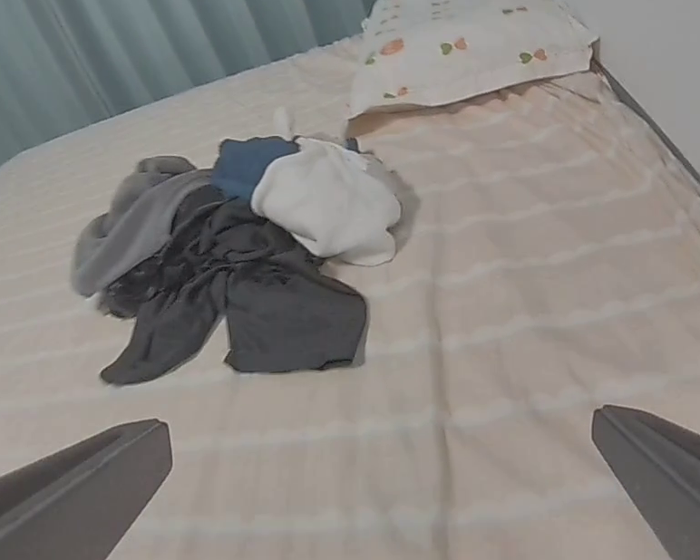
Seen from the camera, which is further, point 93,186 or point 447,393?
point 93,186

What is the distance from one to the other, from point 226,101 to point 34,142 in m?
1.525

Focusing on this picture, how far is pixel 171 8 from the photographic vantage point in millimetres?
1509

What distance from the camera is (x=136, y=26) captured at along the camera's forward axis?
157.1 cm

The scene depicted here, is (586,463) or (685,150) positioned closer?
(586,463)

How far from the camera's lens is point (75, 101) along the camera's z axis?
182.2cm

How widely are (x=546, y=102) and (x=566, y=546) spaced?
581 millimetres

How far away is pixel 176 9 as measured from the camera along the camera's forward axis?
59.49 inches

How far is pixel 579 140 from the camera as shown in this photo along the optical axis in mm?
546

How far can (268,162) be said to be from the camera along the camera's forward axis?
0.567 meters

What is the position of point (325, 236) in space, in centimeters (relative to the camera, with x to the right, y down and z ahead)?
(-2.7, -4.7, 51.3)

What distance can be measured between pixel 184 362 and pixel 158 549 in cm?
20.5

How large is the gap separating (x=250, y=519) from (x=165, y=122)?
1.147m

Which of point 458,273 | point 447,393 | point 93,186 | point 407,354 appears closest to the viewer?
point 447,393

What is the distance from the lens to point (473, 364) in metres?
0.394

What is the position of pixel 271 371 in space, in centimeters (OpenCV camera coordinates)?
(-7.6, 9.0, 46.1)

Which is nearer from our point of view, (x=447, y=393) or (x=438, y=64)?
(x=447, y=393)

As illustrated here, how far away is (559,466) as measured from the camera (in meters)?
0.309

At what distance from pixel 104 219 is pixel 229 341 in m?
0.263

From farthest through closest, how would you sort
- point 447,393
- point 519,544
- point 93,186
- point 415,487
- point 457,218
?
point 93,186 → point 457,218 → point 447,393 → point 415,487 → point 519,544

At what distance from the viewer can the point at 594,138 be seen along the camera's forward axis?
53.6 centimetres

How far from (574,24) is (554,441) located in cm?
63.3

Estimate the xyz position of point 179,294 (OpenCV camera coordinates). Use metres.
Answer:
(-0.205, 0.022, 0.557)
